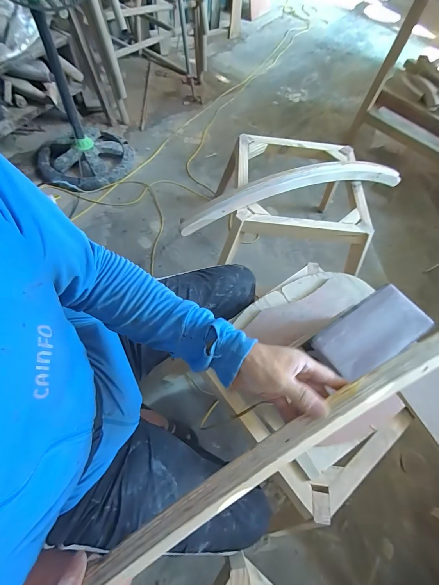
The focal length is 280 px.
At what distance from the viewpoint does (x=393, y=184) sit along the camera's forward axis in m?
1.124

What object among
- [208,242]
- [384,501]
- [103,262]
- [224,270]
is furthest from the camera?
[208,242]

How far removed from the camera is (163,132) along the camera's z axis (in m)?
1.690

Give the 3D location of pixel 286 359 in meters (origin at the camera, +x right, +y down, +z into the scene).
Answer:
(0.079, 0.079, 0.338)

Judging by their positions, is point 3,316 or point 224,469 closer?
point 3,316

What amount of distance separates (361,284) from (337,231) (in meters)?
0.212

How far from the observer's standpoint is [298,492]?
56.6 cm

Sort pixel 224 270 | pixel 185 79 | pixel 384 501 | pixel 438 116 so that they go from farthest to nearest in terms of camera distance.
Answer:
pixel 185 79
pixel 438 116
pixel 384 501
pixel 224 270

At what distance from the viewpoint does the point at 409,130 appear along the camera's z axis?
5.544 feet

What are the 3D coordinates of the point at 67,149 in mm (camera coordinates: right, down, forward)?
(-754, -710, 1412)

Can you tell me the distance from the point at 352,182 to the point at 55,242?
3.466 ft

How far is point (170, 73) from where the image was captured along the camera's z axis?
1991 mm

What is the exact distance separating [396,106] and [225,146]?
98.0 centimetres

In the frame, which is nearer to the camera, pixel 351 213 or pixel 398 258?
pixel 351 213

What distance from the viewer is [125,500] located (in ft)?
1.473

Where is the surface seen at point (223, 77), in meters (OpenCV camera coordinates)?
(0.034, -1.612, 2.132)

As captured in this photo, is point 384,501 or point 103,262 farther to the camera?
point 384,501

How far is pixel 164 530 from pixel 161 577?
2.375 ft

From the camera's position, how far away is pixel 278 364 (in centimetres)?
32.8

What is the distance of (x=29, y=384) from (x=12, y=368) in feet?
0.066

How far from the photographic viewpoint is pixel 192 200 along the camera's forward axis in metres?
1.427

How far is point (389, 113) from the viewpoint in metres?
1.640

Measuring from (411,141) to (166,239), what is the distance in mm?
1621
